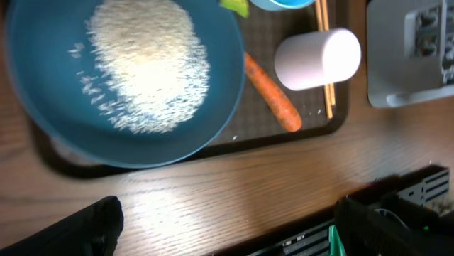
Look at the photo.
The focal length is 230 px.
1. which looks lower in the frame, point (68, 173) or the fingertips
The fingertips
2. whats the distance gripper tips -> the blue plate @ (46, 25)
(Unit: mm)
Approximately 228 millimetres
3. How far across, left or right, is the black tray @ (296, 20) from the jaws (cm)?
Right: 9.6 centimetres
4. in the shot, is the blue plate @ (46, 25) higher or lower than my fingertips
Higher
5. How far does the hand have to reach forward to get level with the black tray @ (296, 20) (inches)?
Approximately 11.4 inches
